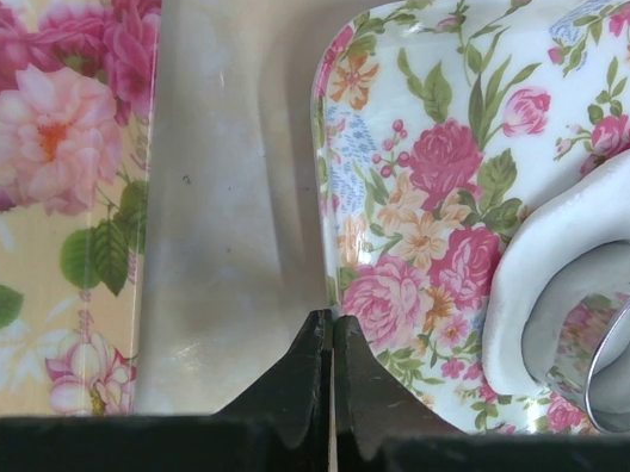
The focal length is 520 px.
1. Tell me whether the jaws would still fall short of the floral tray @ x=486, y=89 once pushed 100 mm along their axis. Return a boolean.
False
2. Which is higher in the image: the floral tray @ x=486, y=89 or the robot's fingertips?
The floral tray @ x=486, y=89
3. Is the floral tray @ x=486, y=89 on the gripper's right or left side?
right
